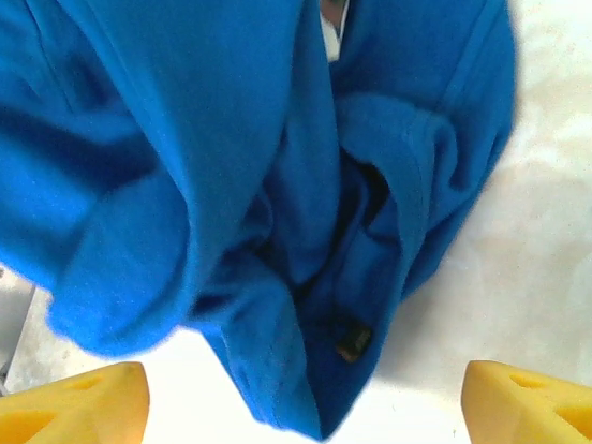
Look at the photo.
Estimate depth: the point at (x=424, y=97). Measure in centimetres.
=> 20.9 centimetres.
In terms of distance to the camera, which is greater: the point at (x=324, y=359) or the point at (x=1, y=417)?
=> The point at (x=324, y=359).
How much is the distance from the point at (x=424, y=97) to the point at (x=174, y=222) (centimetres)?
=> 13.8 centimetres.
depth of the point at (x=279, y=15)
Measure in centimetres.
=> 15.3 centimetres.
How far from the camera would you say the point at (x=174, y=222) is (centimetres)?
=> 14.4 centimetres.
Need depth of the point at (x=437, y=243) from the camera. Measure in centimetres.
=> 18.6 centimetres.
